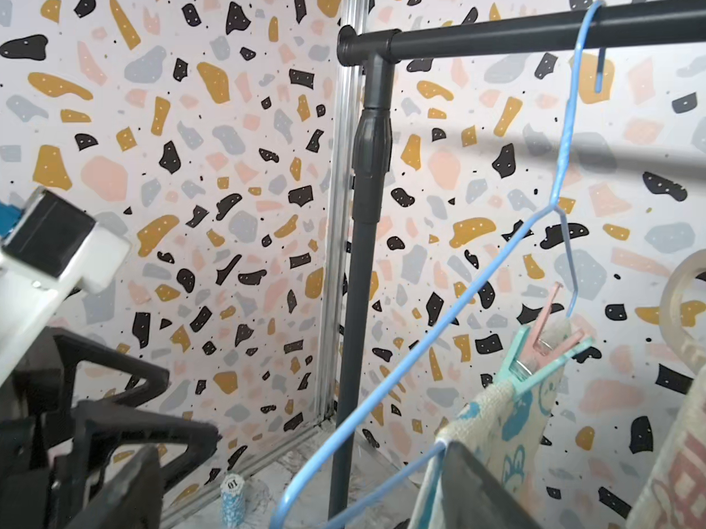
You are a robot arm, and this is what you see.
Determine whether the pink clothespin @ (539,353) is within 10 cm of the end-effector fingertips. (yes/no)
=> no
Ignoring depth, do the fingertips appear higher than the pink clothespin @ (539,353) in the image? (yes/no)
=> no
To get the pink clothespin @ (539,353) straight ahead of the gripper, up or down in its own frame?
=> down
